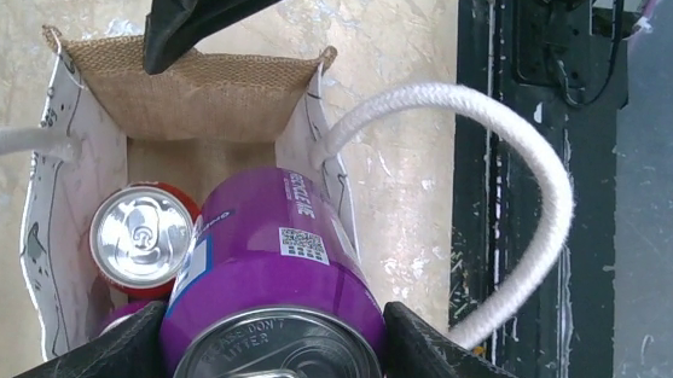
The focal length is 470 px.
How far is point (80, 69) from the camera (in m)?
0.224
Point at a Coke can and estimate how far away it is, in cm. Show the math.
Position in the image: (141, 231)
Opposite edges: (118, 287), (161, 183)
Size in the image = sqrt((161 - 118)^2 + (287 - 183)^2) = 113 px
True size: about 5.9 cm
Distance = focal length * true size / size in the image = 470 * 5.9 / 113 = 24.5 cm
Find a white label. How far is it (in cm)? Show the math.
Position in the image: (296, 243)
Opposite edges: (280, 240), (325, 250)
Size in the image = sqrt((325 - 280)^2 + (250 - 240)^2) = 46 px
True size: about 1.3 cm
Distance = focal length * true size / size in the image = 470 * 1.3 / 46 = 13.3 cm
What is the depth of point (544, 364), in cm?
39.8
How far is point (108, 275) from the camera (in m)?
0.245
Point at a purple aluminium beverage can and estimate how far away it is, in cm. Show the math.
Position in the image: (272, 336)
Opposite edges: (161, 337), (379, 307)
Size in the image = sqrt((379 - 161)^2 + (337 - 307)^2) = 220 px
True size: about 5.8 cm
Distance = focal length * true size / size in the image = 470 * 5.8 / 220 = 12.4 cm
